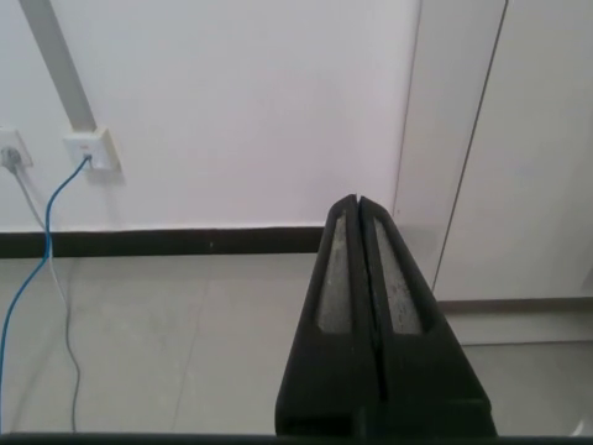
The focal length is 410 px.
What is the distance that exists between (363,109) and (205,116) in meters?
0.26

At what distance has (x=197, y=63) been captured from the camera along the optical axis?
63.1 centimetres

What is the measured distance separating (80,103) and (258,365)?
19.88 inches

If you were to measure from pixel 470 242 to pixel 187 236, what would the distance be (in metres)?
0.53

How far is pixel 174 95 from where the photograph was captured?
0.66m

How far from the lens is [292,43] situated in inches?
24.16

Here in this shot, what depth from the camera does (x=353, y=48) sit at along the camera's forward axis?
0.62 m

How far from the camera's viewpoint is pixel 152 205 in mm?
775

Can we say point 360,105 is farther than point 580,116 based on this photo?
Yes

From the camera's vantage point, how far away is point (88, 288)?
0.79m

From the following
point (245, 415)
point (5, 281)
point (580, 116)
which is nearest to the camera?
point (580, 116)

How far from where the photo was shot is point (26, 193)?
0.75 meters

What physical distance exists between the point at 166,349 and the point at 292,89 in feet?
1.58

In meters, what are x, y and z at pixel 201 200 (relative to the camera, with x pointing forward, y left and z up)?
(0.770, 0.176, 0.040)

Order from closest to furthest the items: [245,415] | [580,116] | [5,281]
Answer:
[580,116]
[245,415]
[5,281]

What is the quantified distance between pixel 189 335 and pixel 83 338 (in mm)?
182

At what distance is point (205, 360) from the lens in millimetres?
681

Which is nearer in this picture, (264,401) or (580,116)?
(580,116)

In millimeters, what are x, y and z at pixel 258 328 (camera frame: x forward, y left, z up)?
(722, 67, -188)

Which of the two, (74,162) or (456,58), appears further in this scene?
(74,162)

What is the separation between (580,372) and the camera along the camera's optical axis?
651mm

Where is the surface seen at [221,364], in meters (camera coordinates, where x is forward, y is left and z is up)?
(0.676, 0.124, -0.235)

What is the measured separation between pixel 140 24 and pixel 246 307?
487 mm
